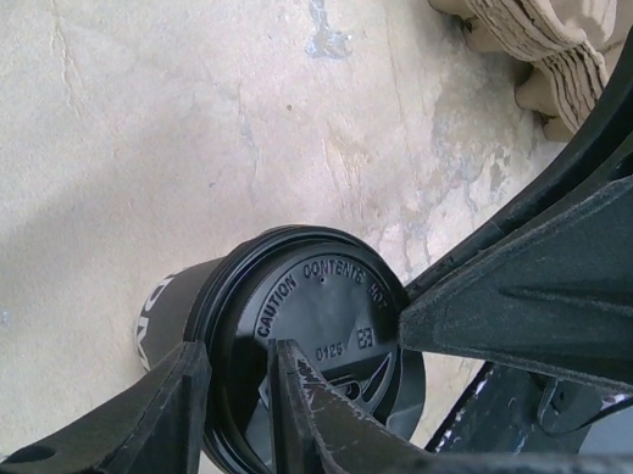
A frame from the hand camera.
Q1. What is the distance between the camera and point [614, 322], in mm? Roughly is fine. Answer in JSON.
A1. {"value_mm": 157}

Q2. Estimate the camera's range to point [61, 411]. I need it in mm. Roughly is fine. Answer in JSON.
A2. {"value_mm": 222}

Q3. Hey, which is nearer the camera, point [532, 285] or point [436, 212]? Answer in JSON.
A3. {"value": "point [532, 285]"}

Q4. Work out how far point [165, 455] is from the camera's viewpoint. I need it in mm. Roughly is fine. Answer in JSON.
A4. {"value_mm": 84}

